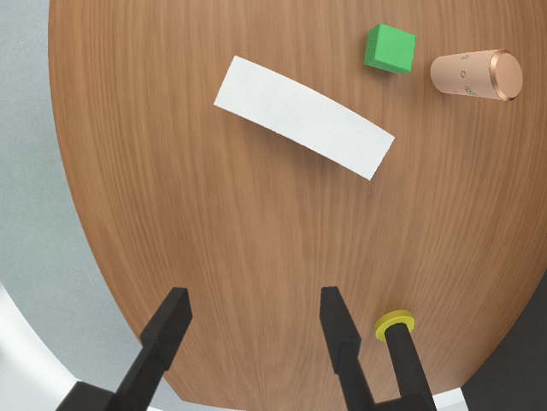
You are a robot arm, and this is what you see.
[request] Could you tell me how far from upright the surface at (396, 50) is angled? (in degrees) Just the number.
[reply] 90
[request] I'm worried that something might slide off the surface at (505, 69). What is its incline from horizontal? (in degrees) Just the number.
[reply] 0
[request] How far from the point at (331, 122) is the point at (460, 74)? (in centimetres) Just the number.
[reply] 17
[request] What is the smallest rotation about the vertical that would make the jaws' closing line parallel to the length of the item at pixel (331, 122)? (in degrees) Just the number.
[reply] 26
